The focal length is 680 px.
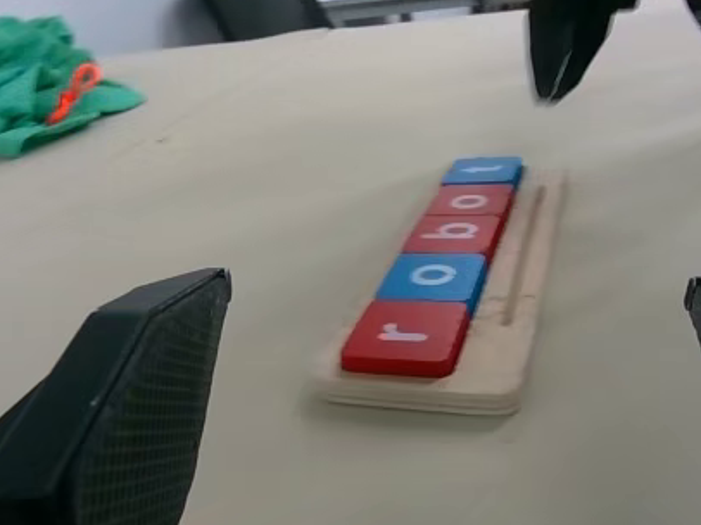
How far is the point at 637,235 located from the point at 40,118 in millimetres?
523

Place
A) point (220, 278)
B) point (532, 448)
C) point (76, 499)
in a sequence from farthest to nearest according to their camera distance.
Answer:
point (532, 448)
point (220, 278)
point (76, 499)

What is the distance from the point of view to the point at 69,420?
6.3 cm

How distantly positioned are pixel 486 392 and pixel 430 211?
0.126 m

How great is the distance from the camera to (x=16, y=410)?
0.214 ft

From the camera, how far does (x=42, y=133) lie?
598mm

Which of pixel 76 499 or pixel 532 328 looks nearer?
pixel 76 499

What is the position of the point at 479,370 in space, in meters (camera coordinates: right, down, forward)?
(0.039, 0.033, 0.203)

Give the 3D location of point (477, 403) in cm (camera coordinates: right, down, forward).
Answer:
(3.7, 4.1, 19.4)

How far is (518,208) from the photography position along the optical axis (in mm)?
303

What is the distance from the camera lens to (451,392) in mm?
197

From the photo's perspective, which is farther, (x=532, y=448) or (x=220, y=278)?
(x=532, y=448)

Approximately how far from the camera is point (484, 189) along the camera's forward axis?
12.37 inches

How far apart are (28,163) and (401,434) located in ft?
1.603

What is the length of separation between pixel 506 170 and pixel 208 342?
0.258m

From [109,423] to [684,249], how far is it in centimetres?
24.9

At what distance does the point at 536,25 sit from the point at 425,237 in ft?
0.369

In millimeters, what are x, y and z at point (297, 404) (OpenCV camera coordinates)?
(-16, 45, 217)

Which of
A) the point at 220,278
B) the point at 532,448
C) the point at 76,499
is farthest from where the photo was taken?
the point at 532,448

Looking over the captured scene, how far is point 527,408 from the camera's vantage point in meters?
0.194

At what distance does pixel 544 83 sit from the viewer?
305mm

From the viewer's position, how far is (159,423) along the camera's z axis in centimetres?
7.6
